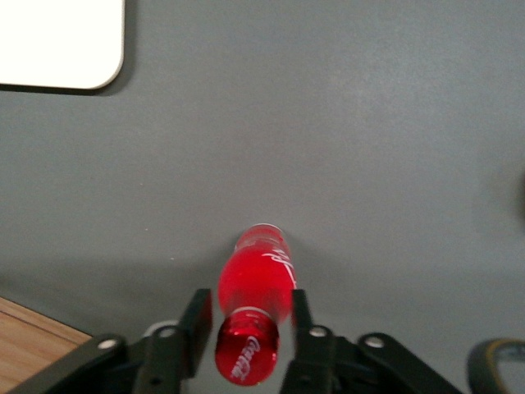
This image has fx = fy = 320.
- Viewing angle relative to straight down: 5°
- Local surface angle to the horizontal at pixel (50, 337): 88°
